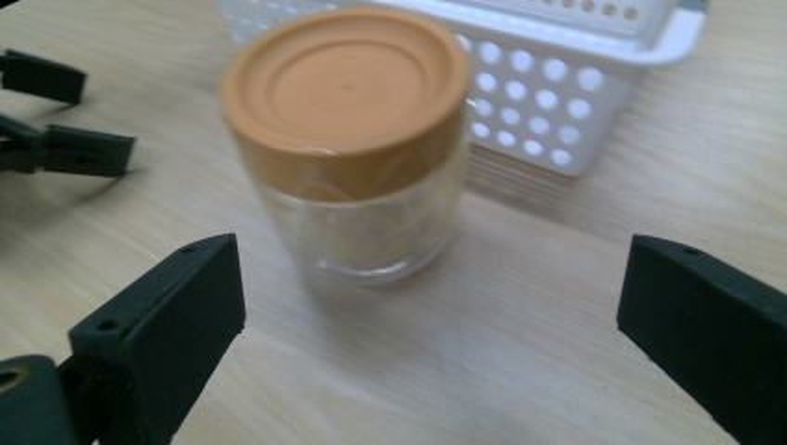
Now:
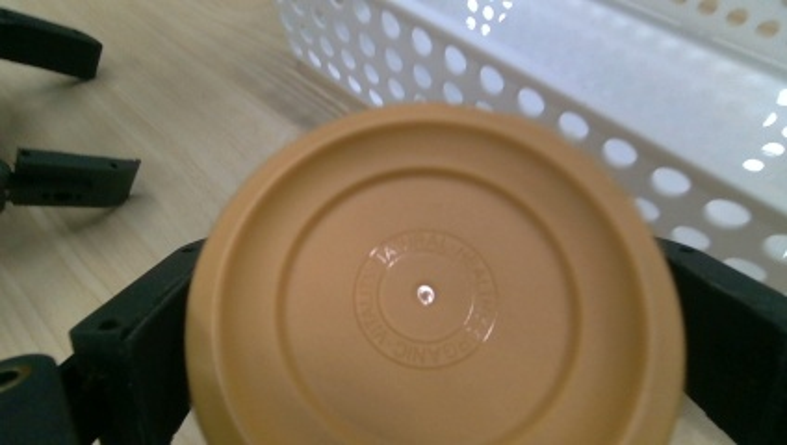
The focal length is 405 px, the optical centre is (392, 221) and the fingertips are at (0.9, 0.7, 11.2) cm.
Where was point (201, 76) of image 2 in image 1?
[171, 89]
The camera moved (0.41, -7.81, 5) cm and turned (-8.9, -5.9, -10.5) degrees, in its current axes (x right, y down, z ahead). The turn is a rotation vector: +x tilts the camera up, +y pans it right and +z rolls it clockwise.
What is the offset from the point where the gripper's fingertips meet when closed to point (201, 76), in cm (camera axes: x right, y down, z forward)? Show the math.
Match in image 1: (171, 89)
Lens distortion: small
Without the rotation = (171, 89) rotated by (8.9, 5.9, 10.5) degrees = (242, -13)
Shift in y = -13 − 76 = -89 px
Pixels from centre = -13 − 221 = -234 px
Depth = (focal length × move down − pixels from centre × move ahead) / shift = (405 × (-7.81) − (-234) × 5) / (-89) = (-3163.05 − (-1170)) / (-89) = -1993.05 / (-89) = 22.4 cm
Right of the camera ≈ -10.7 cm
Down from the camera ≈ -8.1 cm
Offset = (right, down, depth) − fingertips = (-10.7, -8.1, 22.4) − (0.9, 0.7, 11.2) = (-11.6, -8.8, 11.2) cm
Is that point where the fingertips would close? no
